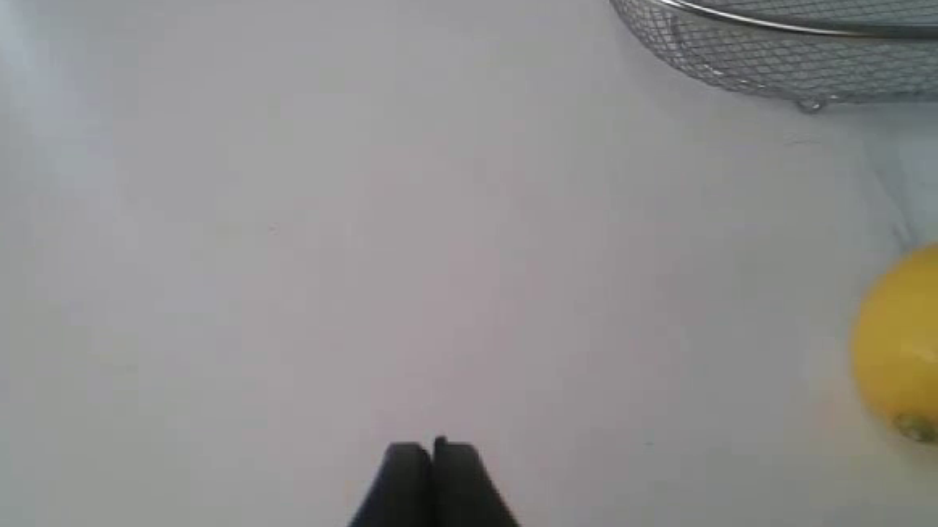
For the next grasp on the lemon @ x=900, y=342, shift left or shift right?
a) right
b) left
a

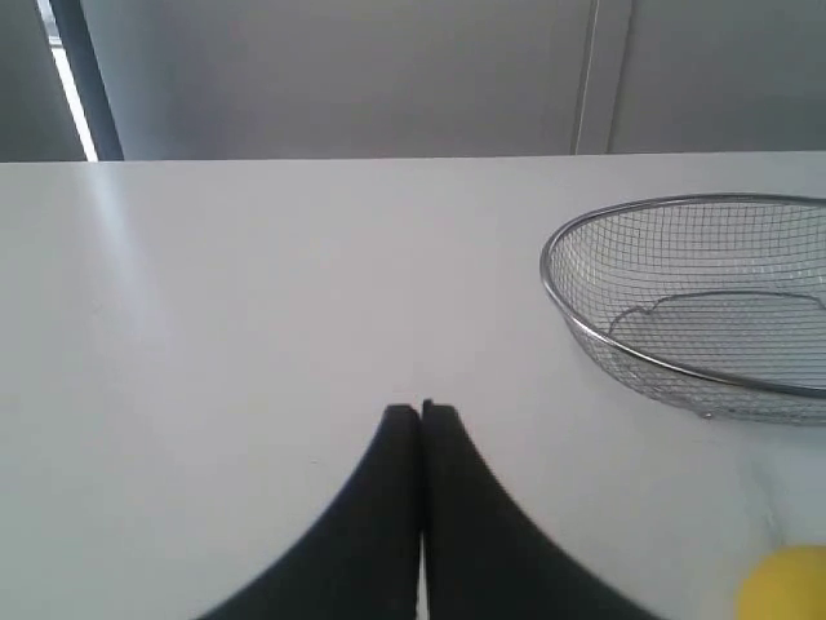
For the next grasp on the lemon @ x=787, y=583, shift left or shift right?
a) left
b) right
b

